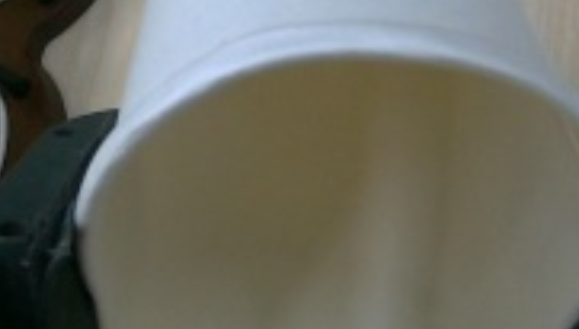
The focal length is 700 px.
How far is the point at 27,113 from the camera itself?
9.43 inches

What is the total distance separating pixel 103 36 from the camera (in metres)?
0.252

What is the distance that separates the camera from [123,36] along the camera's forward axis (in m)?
0.249

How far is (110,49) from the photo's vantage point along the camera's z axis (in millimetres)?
249

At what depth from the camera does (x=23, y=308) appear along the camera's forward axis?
6.6 cm

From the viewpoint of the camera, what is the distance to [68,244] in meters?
0.070
